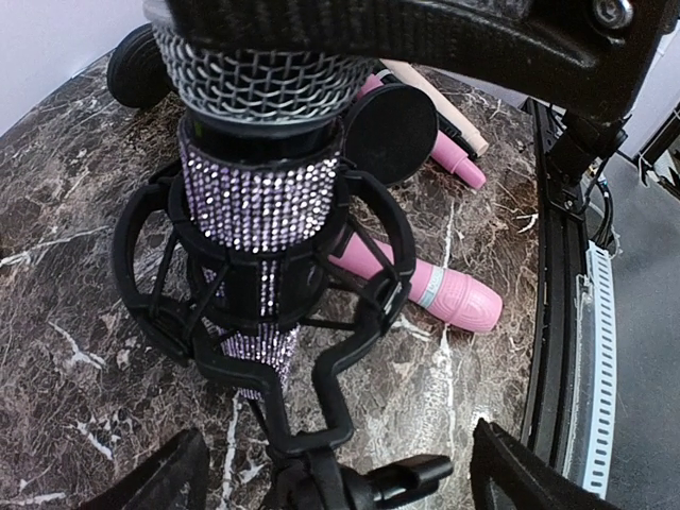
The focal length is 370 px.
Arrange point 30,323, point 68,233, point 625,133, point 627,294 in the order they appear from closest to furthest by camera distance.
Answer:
point 30,323, point 68,233, point 625,133, point 627,294

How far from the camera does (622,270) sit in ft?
1.276

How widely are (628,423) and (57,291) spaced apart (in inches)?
23.03

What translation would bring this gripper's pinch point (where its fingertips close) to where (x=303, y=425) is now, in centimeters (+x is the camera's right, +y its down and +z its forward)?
(-2.3, 6.9, 15.4)

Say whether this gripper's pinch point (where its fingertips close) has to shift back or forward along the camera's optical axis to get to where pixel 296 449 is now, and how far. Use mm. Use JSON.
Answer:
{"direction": "back", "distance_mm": 19}

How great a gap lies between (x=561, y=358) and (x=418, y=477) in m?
0.324

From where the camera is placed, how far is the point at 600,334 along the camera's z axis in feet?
1.078

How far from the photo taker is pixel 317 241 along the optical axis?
10.1 centimetres

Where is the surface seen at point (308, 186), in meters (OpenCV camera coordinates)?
(-0.005, -0.016, 0.084)

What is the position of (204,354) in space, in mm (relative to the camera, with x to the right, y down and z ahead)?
(-33, 25, 88)

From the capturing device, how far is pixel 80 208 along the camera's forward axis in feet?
1.011

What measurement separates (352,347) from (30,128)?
20.84 inches

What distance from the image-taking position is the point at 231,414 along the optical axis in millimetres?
242

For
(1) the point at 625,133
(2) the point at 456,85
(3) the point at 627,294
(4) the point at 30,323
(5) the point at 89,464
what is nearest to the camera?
(5) the point at 89,464

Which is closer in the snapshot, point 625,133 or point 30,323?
point 30,323

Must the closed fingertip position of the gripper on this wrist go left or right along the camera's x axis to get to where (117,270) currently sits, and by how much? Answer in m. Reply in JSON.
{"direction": "left", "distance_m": 0.067}

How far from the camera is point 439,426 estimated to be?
0.853 ft

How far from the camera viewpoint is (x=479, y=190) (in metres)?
0.412

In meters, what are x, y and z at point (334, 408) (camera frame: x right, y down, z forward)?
(0.001, 0.036, 0.082)

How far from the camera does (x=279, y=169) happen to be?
0.252ft

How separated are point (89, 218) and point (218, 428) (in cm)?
23.6

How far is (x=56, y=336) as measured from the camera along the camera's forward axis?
0.791ft

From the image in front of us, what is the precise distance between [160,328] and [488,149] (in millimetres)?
488

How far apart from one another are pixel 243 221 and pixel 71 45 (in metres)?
0.612

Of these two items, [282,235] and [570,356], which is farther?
[570,356]

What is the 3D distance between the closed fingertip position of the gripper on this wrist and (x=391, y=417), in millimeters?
186
